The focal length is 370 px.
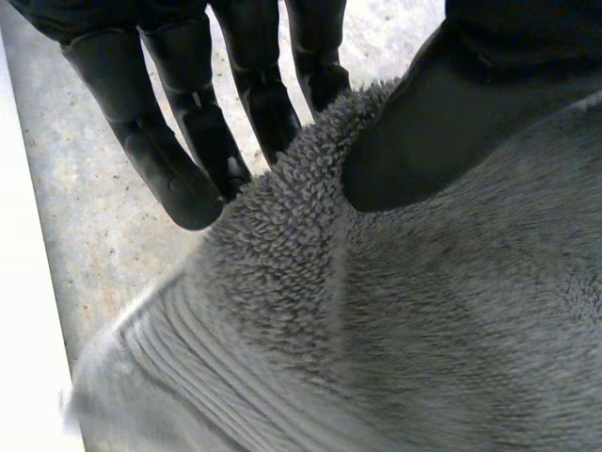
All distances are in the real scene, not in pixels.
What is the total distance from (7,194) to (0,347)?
0.843 feet

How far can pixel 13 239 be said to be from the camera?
1.950 feet

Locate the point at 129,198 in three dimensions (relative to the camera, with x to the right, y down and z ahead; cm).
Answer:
(-30.8, -5.5, 65.6)

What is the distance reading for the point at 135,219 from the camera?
641mm

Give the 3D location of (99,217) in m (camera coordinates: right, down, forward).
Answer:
(-0.359, -0.020, 0.650)

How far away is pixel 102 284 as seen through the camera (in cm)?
61.3

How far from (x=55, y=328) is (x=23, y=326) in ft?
0.15

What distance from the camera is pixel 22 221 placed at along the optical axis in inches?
24.50

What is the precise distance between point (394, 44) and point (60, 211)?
2.531 ft

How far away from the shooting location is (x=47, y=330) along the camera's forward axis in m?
0.58

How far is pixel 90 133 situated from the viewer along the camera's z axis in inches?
27.62

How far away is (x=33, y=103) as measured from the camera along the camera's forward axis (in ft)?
2.41

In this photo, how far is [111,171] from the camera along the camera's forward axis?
67.7 cm

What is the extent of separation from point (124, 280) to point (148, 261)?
4.9 centimetres

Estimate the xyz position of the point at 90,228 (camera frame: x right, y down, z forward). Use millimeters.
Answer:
(-372, -1, 646)

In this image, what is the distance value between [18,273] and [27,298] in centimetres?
4.1

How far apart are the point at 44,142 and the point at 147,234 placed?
30.1cm

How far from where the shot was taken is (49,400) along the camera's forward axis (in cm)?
53.7
